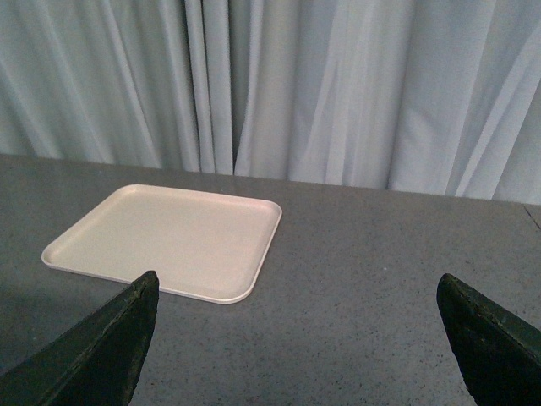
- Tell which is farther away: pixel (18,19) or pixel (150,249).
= pixel (18,19)
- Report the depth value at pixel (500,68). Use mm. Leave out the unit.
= 451
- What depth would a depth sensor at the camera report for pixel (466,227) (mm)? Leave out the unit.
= 521
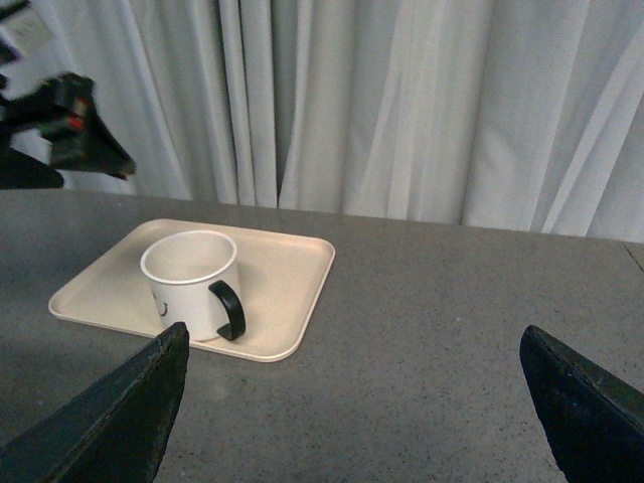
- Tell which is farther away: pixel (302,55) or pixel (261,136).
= pixel (261,136)
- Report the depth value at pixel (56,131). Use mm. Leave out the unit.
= 295
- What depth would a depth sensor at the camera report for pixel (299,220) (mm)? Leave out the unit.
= 642
